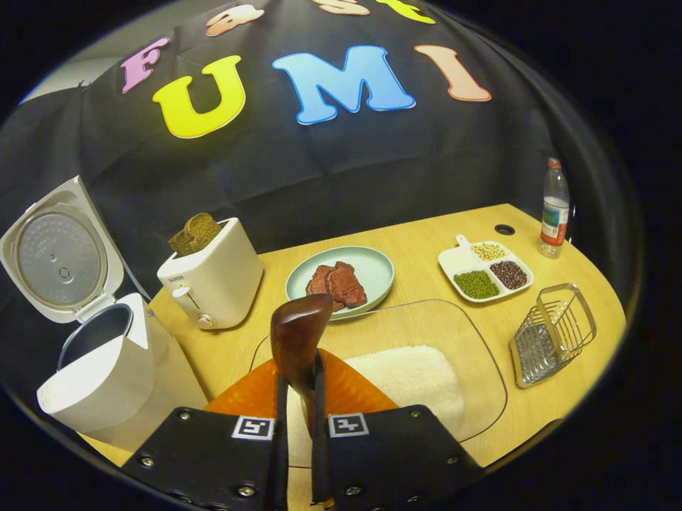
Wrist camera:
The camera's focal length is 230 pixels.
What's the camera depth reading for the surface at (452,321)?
29.7 cm
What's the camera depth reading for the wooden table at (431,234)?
53.5 cm
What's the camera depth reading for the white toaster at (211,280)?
32.5 cm
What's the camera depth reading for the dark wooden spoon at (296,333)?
9.0 cm
